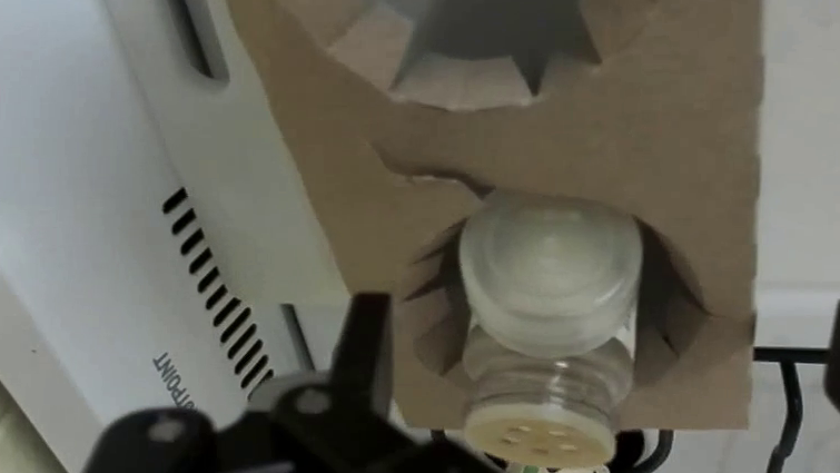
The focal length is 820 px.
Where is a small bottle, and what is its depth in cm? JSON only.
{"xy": [550, 248], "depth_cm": 19.9}
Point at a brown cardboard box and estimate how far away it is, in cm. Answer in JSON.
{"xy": [416, 128], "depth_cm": 18.1}
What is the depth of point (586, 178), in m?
0.19
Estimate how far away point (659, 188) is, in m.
0.19
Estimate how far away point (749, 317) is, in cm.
21.0
